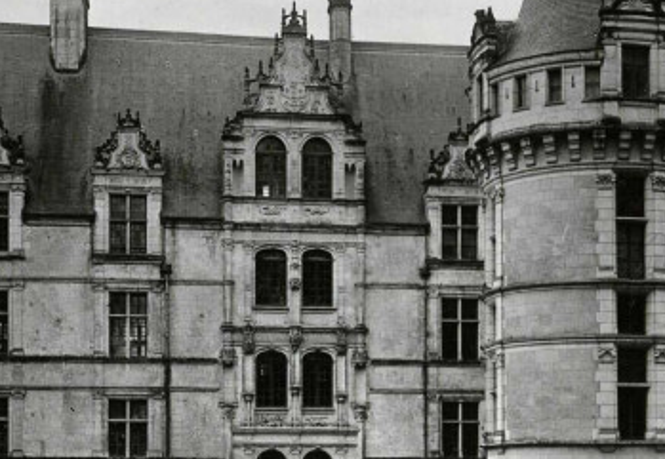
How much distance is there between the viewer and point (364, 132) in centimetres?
4637

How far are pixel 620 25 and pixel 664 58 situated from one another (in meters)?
1.00

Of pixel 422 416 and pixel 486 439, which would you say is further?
pixel 422 416

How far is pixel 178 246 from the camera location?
44.0 metres

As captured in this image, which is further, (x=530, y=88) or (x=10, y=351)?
(x=10, y=351)

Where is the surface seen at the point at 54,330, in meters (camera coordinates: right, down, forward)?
(-7.40, 2.68, 43.25)

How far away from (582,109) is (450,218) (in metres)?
16.3

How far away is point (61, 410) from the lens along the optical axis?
4306 centimetres

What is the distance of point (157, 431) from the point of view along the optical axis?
43277mm

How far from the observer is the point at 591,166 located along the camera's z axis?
28.8m

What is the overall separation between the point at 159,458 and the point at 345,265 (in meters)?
7.19

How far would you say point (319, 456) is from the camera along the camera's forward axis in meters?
43.9

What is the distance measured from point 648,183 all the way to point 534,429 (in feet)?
16.0

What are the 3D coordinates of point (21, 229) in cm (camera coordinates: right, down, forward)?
(-829, -1, 4335)

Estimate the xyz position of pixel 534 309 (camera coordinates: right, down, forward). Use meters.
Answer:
(3.65, 1.45, 28.94)

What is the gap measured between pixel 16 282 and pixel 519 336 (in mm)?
18390

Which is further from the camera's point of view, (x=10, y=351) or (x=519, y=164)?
(x=10, y=351)

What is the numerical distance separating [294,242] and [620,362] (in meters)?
16.9

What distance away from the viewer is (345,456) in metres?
43.7

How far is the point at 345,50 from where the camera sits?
47972mm

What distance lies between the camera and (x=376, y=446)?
4393 centimetres
